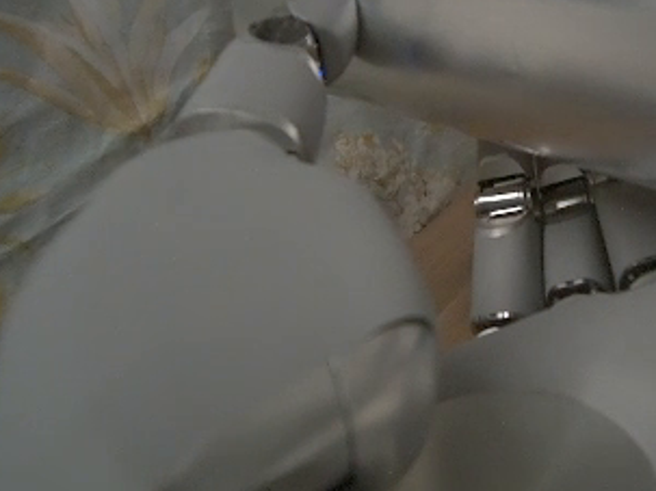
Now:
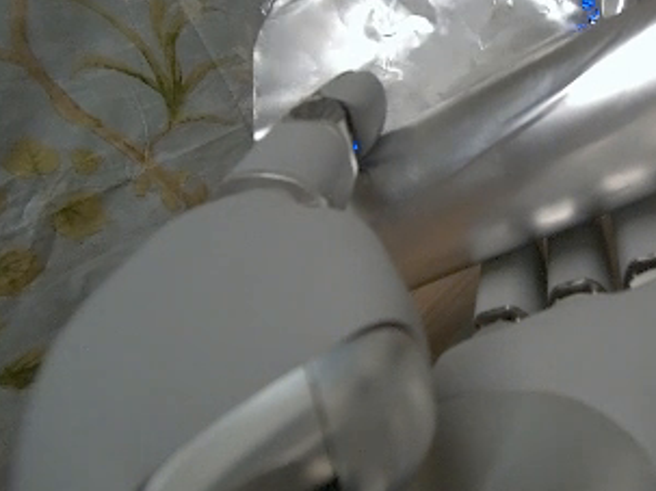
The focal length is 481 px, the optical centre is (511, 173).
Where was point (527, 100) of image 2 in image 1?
moved
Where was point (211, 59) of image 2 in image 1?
out of view
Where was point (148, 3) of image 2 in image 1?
out of view
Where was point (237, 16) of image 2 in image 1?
out of view
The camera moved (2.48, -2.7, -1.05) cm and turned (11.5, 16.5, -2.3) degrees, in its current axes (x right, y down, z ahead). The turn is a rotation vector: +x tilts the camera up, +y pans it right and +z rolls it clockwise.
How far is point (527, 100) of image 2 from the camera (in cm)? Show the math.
Same point in image 1: it moved, so can't triangulate
Depth by eye ≈ 10.0 cm
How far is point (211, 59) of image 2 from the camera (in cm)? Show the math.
Same point in image 1: out of view, so can't triangulate
Depth by eye ≈ 45.5 cm
